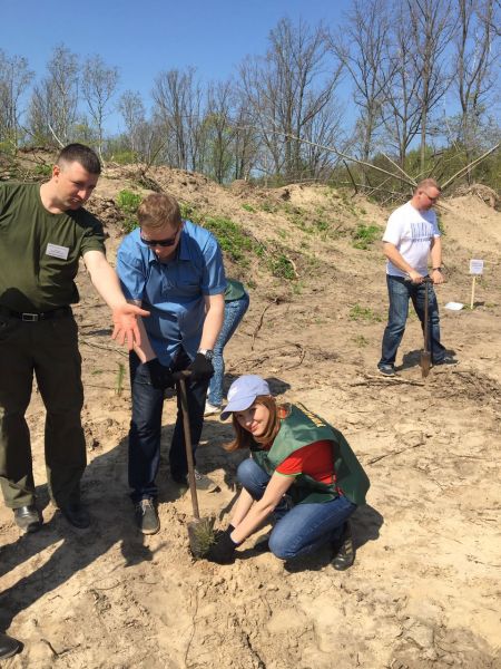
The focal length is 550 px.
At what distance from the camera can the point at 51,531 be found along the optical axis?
3084 millimetres

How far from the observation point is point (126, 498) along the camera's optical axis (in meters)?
3.39

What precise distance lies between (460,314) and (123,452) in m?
5.96

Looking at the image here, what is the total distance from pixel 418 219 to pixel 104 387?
330cm

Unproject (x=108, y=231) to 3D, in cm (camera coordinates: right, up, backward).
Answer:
(-243, 176, -947)

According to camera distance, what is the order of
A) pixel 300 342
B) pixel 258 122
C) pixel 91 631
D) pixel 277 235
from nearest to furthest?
1. pixel 91 631
2. pixel 300 342
3. pixel 277 235
4. pixel 258 122

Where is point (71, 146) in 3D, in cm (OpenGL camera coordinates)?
(-80, 84, -249)

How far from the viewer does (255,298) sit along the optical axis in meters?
9.17

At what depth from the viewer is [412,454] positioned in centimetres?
400

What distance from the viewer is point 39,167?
1008 cm

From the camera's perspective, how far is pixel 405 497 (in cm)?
346

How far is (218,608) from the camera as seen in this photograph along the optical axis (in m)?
2.57

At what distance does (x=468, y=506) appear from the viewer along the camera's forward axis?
337 centimetres

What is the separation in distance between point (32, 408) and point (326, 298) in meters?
5.79

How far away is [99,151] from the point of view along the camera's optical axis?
1458cm

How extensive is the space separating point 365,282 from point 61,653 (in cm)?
915

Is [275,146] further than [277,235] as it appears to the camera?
Yes

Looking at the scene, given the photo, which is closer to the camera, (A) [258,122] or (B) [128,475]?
(B) [128,475]

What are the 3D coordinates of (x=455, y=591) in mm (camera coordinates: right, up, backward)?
(986, -1232, -2658)

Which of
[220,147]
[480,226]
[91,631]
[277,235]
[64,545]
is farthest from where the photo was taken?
[220,147]

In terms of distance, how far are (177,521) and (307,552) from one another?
2.67ft

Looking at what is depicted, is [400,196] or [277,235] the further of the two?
[400,196]

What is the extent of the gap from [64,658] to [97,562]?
1.90 ft
